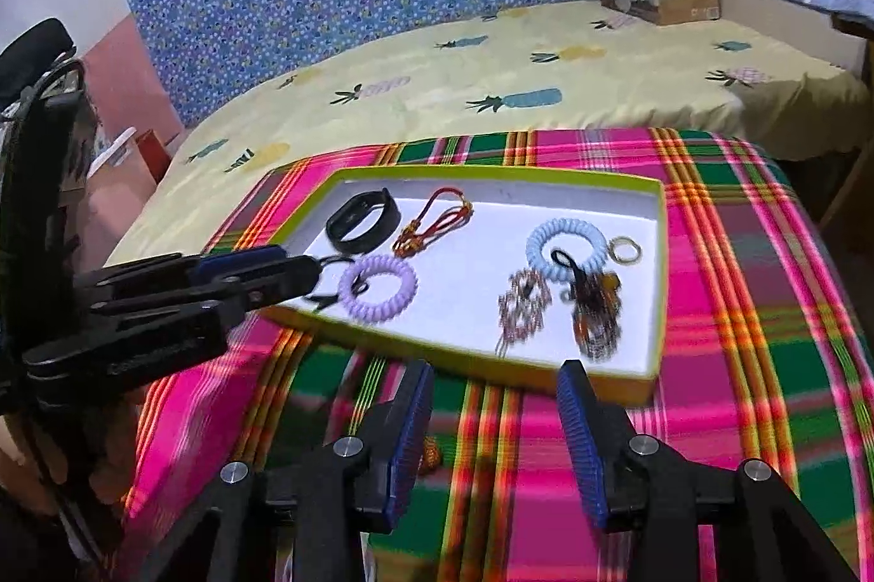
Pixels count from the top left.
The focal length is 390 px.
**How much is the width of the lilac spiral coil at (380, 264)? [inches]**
2.0

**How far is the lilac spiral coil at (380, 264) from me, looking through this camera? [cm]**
26.4

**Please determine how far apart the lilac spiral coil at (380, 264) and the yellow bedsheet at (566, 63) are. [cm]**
70.6

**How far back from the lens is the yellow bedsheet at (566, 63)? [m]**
0.752

